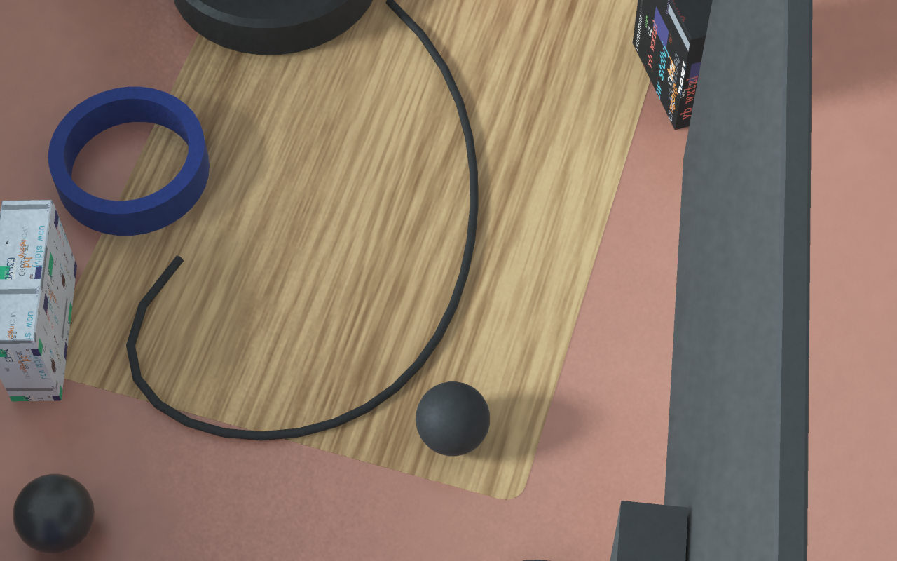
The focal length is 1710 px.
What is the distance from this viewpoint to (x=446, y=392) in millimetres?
935

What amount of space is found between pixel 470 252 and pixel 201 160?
0.566 feet

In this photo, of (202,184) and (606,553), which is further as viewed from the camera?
(202,184)

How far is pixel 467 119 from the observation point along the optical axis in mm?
1073

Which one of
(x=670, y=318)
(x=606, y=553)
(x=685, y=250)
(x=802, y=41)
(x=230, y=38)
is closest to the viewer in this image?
(x=802, y=41)

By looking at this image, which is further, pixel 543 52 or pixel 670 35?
pixel 543 52

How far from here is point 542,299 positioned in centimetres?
101.1

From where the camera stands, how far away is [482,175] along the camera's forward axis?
105.7 centimetres

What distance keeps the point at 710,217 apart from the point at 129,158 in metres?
0.49

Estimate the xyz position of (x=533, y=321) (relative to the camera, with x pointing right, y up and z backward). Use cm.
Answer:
(5.0, -2.4, -100.3)

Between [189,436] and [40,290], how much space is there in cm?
11.7

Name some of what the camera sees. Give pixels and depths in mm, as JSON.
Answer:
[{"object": "box", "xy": [34, 299], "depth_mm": 931}, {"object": "ball", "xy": [453, 418], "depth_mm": 928}]

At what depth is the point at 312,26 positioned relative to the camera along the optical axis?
1088 mm

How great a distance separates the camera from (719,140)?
674 mm

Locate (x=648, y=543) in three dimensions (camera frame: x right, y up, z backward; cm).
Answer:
(7.4, -9.7, -63.3)

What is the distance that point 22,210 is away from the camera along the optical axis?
96.1cm

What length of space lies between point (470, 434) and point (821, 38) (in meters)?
0.38

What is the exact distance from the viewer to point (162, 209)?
3.363 feet
